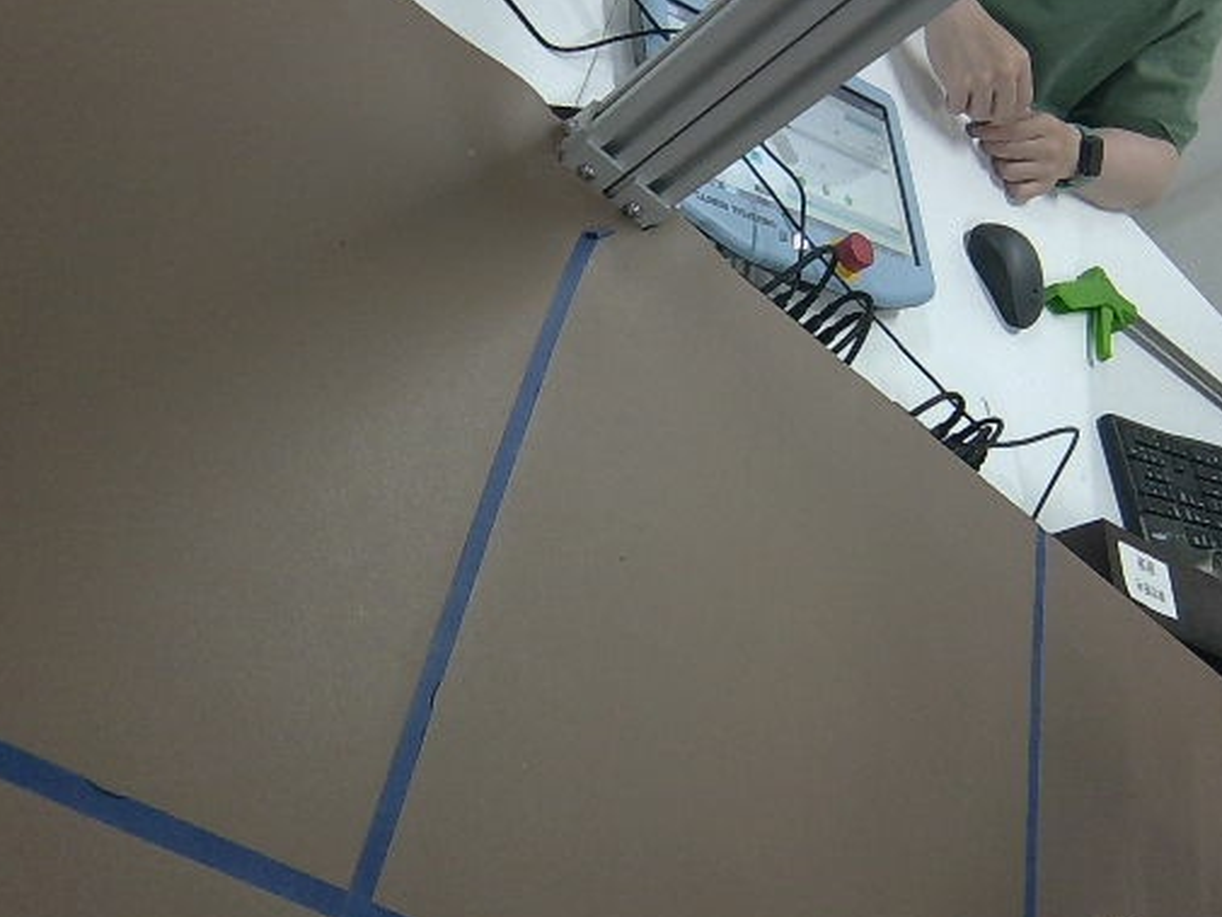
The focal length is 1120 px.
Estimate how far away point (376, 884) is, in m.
0.398
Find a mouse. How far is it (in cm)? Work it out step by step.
Pixel: (1003, 255)
Edges: (985, 223), (1037, 316)
Span in pixels = sqrt((1037 - 985)^2 + (316 - 223)^2) = 107 px
True span ≈ 10.2 cm
Distance = focal length * true span / span in pixels = 1120 * 10.2 / 107 = 106.8 cm
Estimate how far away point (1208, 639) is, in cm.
96.1
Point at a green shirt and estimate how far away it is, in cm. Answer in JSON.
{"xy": [1116, 3], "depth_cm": 127.5}
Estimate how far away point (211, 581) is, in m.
0.399
